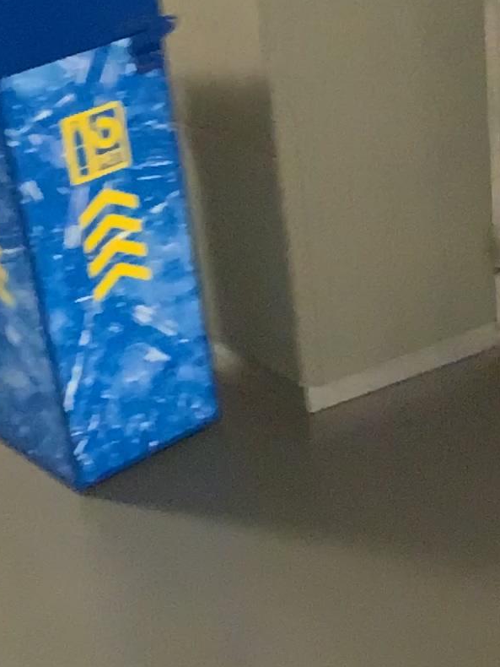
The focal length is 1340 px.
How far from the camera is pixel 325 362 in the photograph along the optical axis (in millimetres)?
2808

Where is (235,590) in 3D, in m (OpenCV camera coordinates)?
(-0.02, 0.45, 2.35)

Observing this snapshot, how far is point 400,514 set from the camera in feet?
8.20

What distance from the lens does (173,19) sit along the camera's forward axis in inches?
105

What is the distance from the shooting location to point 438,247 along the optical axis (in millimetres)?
2817

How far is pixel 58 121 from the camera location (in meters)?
2.40

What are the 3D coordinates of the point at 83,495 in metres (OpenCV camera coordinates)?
(-0.33, 0.32, 2.66)

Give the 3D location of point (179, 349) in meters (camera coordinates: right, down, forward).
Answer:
(-0.14, 0.03, 2.72)

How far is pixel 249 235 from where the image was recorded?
8.99 ft

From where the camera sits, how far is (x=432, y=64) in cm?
264

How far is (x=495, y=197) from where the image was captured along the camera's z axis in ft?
9.24

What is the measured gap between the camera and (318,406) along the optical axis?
2828mm
